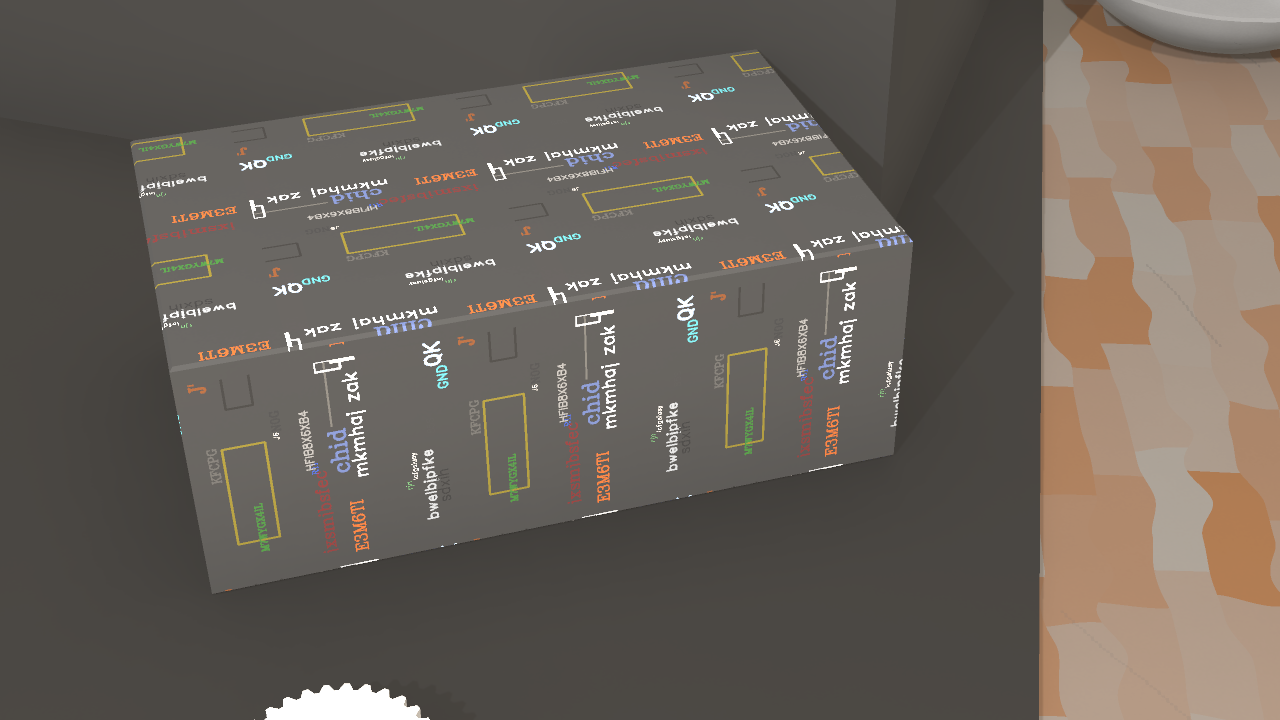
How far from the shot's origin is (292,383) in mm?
388

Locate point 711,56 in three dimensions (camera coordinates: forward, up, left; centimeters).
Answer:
(49.0, 8.1, -1.9)

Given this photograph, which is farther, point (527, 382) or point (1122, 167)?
point (1122, 167)

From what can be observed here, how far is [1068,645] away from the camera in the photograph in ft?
1.320

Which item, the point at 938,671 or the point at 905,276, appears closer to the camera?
the point at 938,671

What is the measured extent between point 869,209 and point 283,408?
140mm

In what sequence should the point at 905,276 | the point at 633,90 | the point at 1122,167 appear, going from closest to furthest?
the point at 905,276 → the point at 633,90 → the point at 1122,167

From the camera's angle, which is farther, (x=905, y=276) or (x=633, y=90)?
(x=633, y=90)

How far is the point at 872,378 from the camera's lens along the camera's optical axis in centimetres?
43.6

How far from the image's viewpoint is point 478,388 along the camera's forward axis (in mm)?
403

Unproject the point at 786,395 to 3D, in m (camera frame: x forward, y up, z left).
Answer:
(0.431, -0.008, -0.034)

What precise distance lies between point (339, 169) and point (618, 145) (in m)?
0.068

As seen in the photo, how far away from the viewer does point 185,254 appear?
0.413 metres

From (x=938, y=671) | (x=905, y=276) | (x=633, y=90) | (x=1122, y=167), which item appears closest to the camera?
(x=938, y=671)

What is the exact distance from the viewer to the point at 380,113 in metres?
0.466

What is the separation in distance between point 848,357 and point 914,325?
7.4 cm

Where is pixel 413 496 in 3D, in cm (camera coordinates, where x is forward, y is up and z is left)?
(41.5, -3.1, 5.1)

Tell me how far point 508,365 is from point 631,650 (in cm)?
6.7

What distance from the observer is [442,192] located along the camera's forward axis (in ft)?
1.423

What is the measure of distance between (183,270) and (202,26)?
0.168 m

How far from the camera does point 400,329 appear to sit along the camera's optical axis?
15.30 inches

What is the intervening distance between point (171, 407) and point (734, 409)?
14.8cm

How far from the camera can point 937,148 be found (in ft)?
1.893
